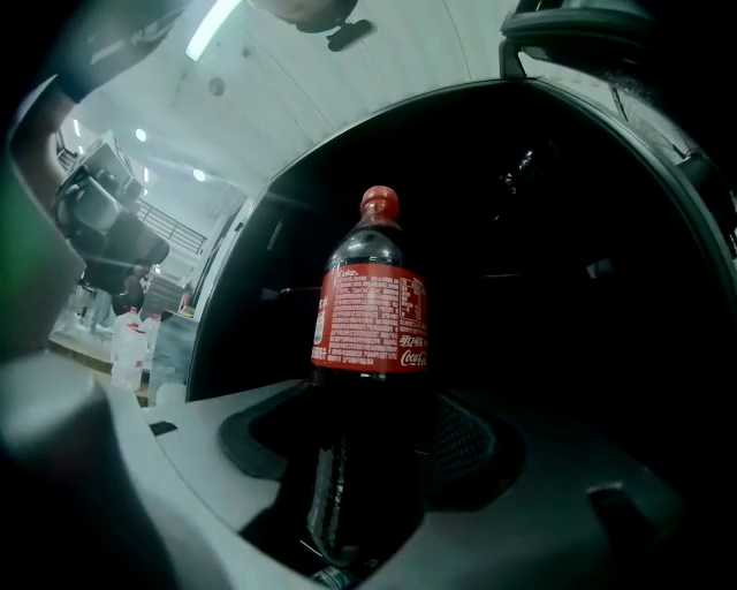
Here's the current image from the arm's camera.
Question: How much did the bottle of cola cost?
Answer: I can't tell the price of the cola from this photo.

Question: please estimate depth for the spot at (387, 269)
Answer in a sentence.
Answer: The depth is 78 millimetres.

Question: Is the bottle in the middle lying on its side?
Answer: No, it's upright.

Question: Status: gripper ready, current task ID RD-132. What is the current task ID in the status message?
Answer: The current task ID is RD-132.

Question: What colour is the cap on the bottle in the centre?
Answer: The cap is red.

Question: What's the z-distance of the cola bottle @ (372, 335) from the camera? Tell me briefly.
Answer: Depth: 67 millimetres.

